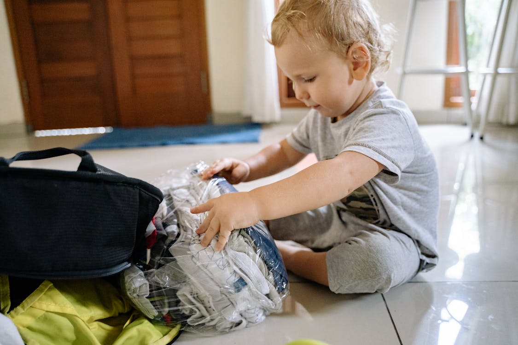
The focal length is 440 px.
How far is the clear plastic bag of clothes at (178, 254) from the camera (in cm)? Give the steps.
Edge pixels: (201, 162), (201, 329)
True size ≈ 23.7 cm
Size in pixels = 329 − 162 = 167 px
Distance = focal length × true size / size in pixels = 440 × 23.7 / 167 = 62.4 cm
